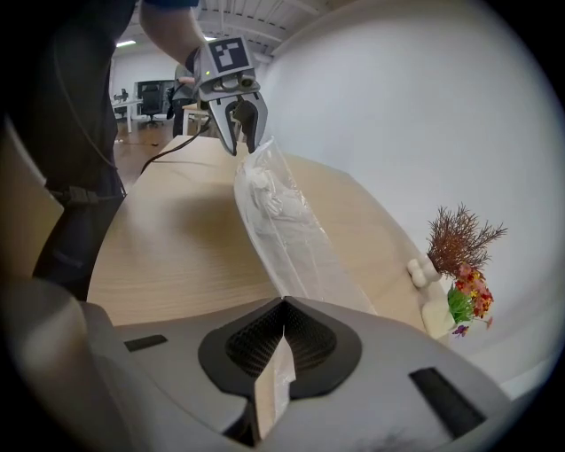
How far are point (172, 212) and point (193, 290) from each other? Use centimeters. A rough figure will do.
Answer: 14 cm
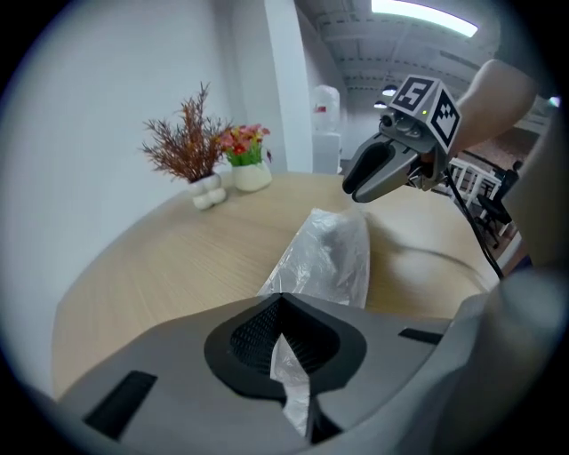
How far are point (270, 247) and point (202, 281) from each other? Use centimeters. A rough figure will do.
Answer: 12 cm
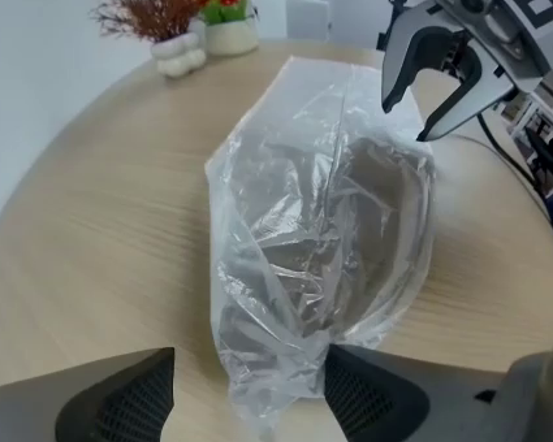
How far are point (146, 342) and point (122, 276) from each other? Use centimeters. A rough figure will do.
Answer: 6 cm
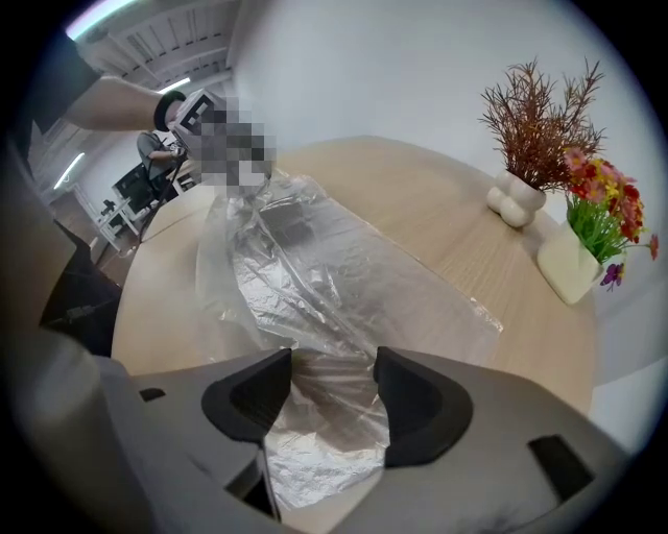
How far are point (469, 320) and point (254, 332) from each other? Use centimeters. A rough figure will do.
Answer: 19 cm
